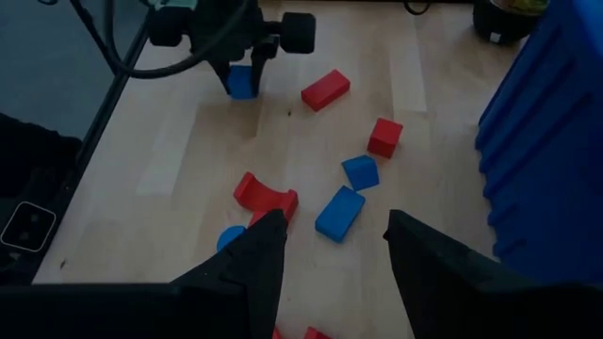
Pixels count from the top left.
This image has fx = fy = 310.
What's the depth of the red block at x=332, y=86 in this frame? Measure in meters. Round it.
0.40m

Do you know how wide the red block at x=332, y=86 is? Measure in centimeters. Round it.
3cm

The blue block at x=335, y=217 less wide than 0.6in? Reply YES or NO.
NO

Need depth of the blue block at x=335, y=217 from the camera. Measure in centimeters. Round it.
31cm

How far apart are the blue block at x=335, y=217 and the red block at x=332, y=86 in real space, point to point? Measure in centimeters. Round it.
18cm

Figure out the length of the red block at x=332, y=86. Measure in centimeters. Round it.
6cm

